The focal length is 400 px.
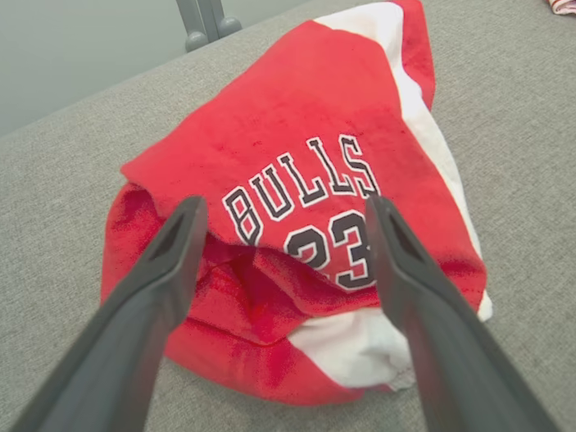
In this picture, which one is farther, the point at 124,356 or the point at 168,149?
the point at 168,149

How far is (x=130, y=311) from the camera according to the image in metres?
0.071

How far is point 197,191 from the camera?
142 millimetres

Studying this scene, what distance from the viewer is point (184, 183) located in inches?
5.68

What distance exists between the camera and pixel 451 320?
70 mm

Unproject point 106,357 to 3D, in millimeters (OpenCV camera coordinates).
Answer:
(-29, 22, 63)

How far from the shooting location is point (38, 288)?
0.708 ft

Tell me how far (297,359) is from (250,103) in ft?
0.334

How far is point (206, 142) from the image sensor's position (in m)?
0.153

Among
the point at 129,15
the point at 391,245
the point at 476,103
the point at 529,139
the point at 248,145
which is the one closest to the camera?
the point at 391,245

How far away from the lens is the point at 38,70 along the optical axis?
546mm

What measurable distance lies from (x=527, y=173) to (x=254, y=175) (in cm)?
17.5

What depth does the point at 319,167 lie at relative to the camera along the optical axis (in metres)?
0.144

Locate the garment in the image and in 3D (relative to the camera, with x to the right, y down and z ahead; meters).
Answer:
[305, 108], at (0.007, -0.043, 0.156)

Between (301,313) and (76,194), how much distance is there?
0.188m

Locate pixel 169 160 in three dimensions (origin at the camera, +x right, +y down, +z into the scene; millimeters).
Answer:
(-46, -22, 151)

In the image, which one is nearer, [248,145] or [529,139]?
[248,145]

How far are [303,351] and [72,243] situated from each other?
16.2 cm
